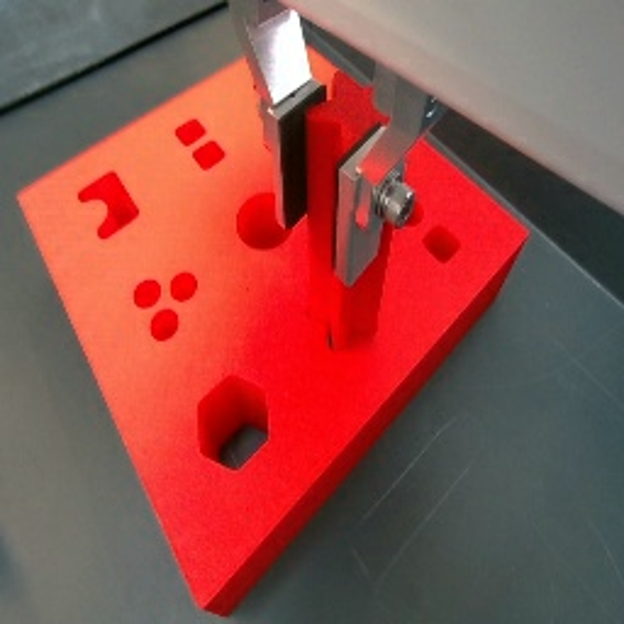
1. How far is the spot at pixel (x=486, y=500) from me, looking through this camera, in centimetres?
21.2 cm
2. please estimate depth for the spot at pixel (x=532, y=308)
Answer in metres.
0.265 m
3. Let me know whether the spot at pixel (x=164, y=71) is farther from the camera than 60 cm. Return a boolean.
false
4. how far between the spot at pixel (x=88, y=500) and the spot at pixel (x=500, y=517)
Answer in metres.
0.230 m
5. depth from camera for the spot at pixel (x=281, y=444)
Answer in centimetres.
17.6 cm
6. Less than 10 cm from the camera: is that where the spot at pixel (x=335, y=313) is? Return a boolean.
false
